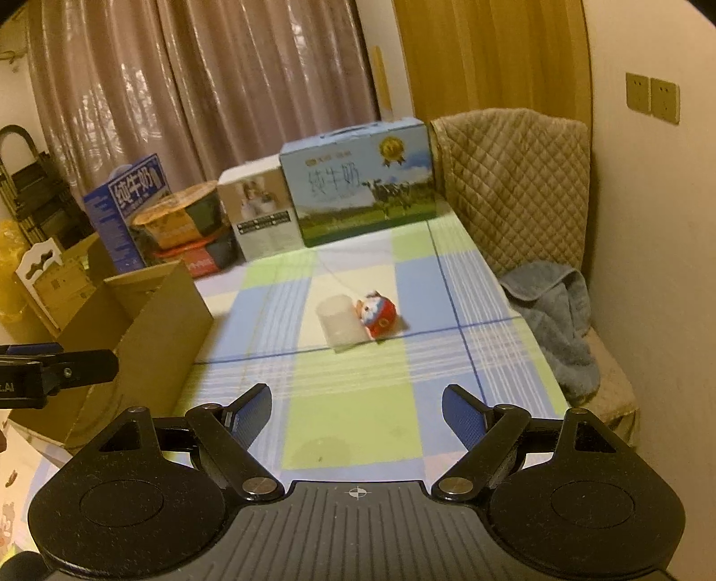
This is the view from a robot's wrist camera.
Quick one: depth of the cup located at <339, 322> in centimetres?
45.9
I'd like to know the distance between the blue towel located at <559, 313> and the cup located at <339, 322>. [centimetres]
55.6
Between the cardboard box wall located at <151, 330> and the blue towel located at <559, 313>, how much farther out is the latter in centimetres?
31.1
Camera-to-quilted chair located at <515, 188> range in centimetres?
69.0
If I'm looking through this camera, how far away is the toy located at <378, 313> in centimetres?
41.8
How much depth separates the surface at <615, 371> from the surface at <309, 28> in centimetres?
43.5
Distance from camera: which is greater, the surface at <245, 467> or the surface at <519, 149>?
surface at <519, 149>
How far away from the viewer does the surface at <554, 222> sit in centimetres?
72.9
